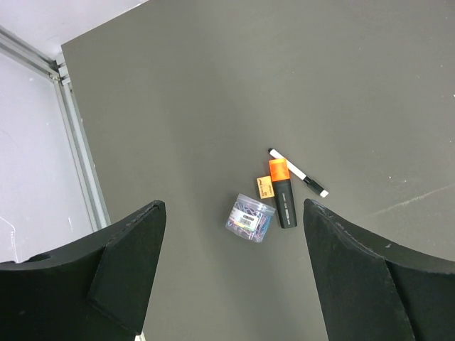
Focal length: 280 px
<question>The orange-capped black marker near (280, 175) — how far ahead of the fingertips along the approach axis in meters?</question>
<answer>Approx. 0.183 m</answer>
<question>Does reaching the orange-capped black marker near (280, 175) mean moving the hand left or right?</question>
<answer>Right</answer>
